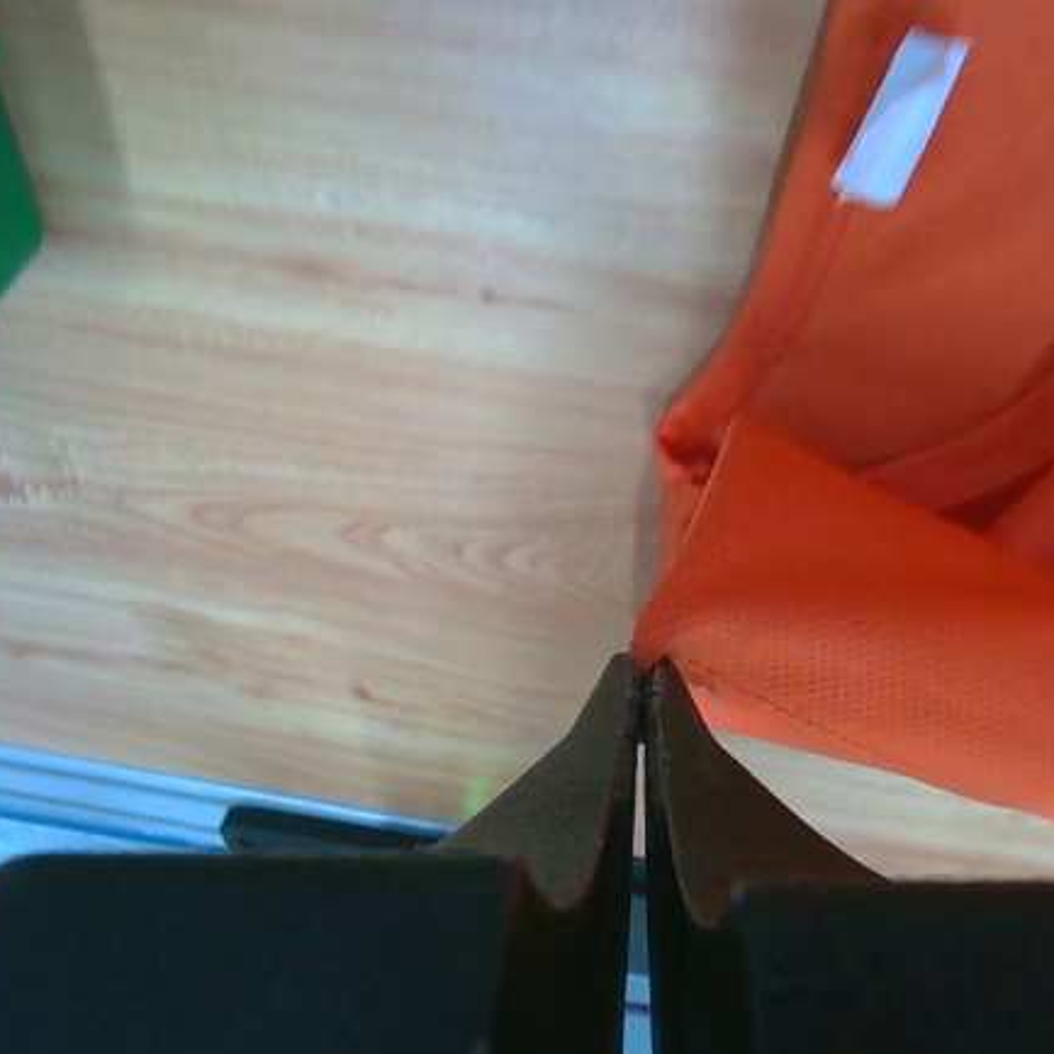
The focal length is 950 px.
Can I get the width of the white label at (901,115)? Answer: 10 millimetres
